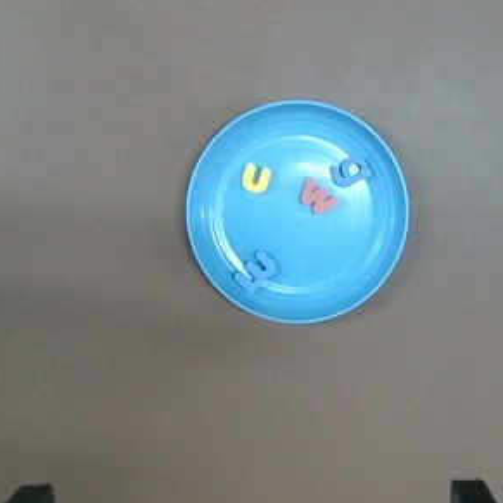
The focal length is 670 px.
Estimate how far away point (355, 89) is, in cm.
60.2
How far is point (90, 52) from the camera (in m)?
0.61
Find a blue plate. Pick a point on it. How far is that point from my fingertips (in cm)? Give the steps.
Where the fingertips would meet: at (255, 491), depth ≈ 16.4 cm
Blue plate: at (298, 189), depth ≈ 60.9 cm
Forward = object depth − fingertip depth = 60.9 − 16.4 = 44.5 cm
Right of the fingertips ≈ 1.0 cm
Down from the fingertips ≈ -11.3 cm
Straight-line distance = √(forward² + right² + down²) = √(44.5² + 1.0² + (-11.3)²) = 45.9 cm
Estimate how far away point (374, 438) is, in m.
0.64
